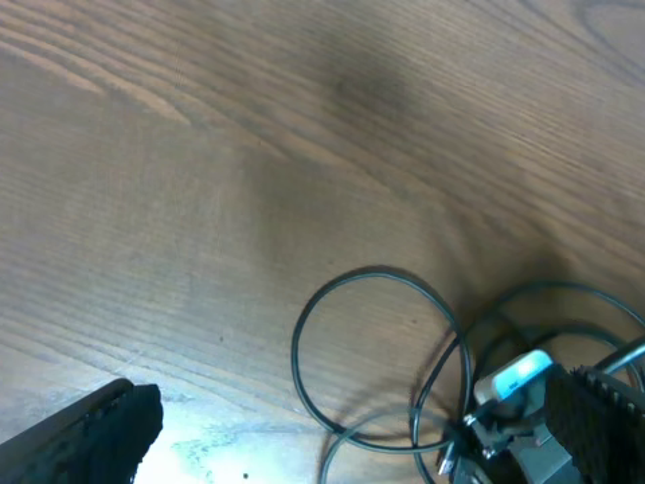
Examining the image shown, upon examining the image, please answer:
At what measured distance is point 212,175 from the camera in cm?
32.2

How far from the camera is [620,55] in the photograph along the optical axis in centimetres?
40.9

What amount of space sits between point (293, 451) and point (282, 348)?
70 mm

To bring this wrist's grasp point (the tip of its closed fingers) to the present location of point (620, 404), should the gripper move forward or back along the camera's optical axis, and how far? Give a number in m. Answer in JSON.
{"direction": "back", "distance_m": 0.024}

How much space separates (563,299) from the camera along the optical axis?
35.8cm

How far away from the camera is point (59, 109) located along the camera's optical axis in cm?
31.0

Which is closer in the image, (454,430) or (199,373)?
(199,373)

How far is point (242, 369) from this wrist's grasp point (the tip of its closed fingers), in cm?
22.6

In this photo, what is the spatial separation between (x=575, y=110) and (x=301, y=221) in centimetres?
27.9

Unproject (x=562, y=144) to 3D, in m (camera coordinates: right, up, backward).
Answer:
(0.218, 0.088, -0.381)

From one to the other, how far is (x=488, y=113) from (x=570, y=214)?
0.115 meters

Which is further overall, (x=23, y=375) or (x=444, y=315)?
(x=444, y=315)

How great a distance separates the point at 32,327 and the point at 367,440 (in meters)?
0.236

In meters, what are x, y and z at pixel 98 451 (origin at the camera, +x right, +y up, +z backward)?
(-0.042, -0.039, -0.084)

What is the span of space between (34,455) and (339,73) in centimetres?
33.4

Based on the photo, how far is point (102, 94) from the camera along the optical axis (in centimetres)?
31.6

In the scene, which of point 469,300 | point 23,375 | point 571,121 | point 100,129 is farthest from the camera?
point 571,121

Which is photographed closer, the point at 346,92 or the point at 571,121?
the point at 346,92

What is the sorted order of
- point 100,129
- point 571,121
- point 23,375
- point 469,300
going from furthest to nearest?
point 571,121
point 469,300
point 100,129
point 23,375

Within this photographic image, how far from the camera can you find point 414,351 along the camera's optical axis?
32.9cm

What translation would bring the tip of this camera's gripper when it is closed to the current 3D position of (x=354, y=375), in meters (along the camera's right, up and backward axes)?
(0.018, -0.064, -0.224)

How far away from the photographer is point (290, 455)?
30.4cm

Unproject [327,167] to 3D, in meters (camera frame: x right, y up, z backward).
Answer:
(0.004, 0.058, -0.338)

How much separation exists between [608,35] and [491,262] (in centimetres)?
26.9

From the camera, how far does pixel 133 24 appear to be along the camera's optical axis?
32.7 cm

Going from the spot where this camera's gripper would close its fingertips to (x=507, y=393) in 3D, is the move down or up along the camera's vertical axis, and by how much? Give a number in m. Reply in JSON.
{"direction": "down", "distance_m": 0.047}

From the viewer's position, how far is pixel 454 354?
33.5 cm
